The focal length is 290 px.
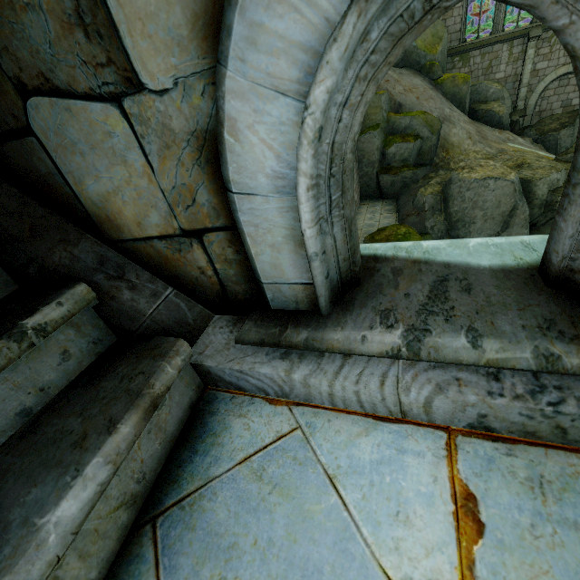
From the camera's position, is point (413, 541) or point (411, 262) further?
point (411, 262)

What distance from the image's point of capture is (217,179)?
97 cm

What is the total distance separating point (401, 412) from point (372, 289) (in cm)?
46

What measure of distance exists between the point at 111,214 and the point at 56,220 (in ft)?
0.75

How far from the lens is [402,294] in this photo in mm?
1096

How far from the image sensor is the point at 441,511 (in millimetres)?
717

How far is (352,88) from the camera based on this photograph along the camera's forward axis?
2.42 feet

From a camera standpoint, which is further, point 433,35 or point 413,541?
point 433,35

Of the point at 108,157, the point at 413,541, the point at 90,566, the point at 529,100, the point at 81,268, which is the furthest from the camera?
the point at 529,100

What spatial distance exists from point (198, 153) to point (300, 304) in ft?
2.09

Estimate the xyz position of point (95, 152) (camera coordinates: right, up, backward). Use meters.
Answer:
(-0.70, 0.50, -1.05)

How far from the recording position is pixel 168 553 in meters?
0.78

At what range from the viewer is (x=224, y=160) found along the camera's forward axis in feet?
2.92

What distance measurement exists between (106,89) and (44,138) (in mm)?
402

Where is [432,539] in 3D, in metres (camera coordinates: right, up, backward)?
(0.34, -0.59, -0.68)

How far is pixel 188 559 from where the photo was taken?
0.76 meters

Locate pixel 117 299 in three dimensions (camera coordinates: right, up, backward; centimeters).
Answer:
(-69, -4, -116)

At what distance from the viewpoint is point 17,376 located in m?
0.90

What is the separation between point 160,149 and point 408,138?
18124 mm

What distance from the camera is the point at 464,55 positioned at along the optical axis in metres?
20.0

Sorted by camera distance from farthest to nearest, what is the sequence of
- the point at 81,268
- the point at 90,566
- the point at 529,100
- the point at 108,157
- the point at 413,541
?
1. the point at 529,100
2. the point at 81,268
3. the point at 108,157
4. the point at 90,566
5. the point at 413,541

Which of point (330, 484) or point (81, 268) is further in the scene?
point (81, 268)

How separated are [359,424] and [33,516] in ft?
2.85
